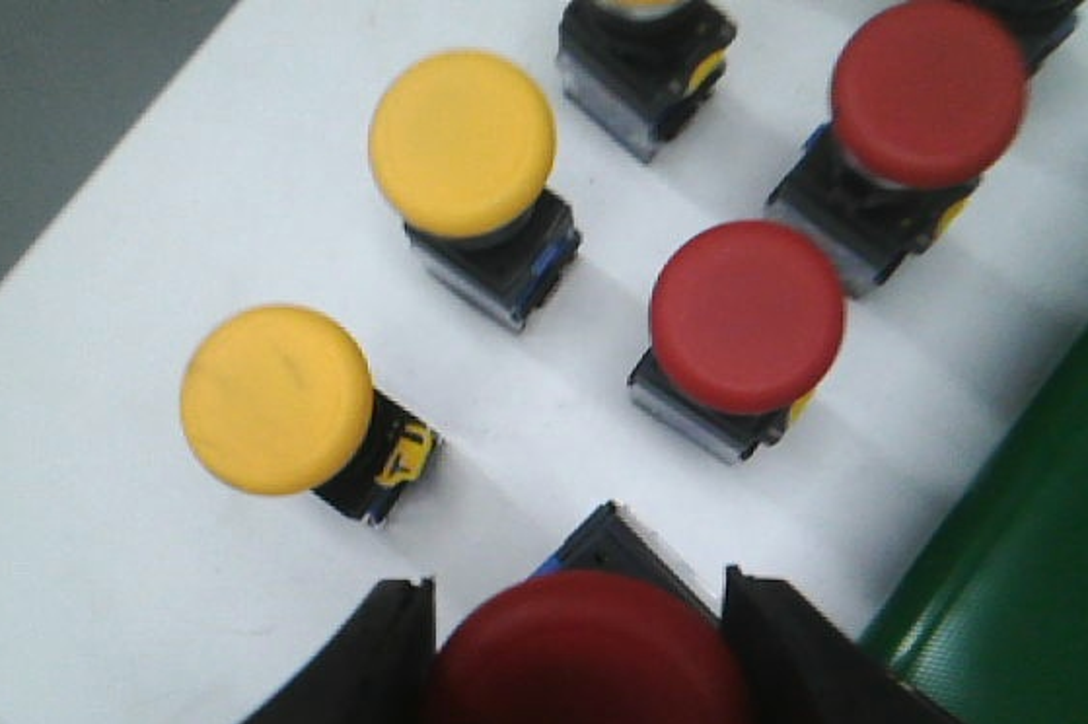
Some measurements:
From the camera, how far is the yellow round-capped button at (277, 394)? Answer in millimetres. 188mm
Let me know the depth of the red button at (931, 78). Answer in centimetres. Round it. 19cm
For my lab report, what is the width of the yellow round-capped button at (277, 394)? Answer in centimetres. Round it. 4cm
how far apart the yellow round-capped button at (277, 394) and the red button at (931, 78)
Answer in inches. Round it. 6in
